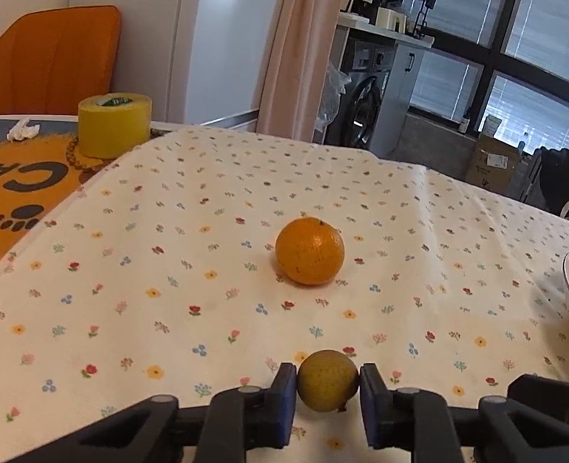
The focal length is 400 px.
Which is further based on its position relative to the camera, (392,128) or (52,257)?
(392,128)

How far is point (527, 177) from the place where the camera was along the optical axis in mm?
1190

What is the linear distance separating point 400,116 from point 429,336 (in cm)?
253.6

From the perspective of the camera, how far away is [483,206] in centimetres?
41.4

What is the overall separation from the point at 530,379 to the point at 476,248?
21.7 cm

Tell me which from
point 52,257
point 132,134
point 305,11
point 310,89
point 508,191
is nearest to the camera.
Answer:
point 52,257

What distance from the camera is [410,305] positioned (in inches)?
9.02

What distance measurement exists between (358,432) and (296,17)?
112.4 centimetres

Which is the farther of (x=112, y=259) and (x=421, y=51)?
(x=421, y=51)

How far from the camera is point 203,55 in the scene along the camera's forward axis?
0.84m

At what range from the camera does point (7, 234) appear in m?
0.24

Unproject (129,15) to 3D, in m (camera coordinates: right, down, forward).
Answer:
(-0.388, -0.533, 0.819)

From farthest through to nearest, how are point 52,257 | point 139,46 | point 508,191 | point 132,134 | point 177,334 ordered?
point 508,191 > point 139,46 > point 132,134 > point 52,257 > point 177,334

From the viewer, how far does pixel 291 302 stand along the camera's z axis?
0.22 meters

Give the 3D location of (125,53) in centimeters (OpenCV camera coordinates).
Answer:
(-39.9, -44.6, 86.0)

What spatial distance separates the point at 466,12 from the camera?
7.370 ft

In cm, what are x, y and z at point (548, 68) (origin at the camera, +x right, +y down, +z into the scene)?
(169.9, -115.8, 205.8)

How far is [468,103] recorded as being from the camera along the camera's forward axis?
2472 mm

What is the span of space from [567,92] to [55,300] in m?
2.87

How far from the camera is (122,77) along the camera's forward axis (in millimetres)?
888

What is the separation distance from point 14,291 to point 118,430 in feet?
0.52

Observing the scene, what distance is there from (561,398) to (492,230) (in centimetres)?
27.7

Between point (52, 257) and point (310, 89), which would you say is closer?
point (52, 257)
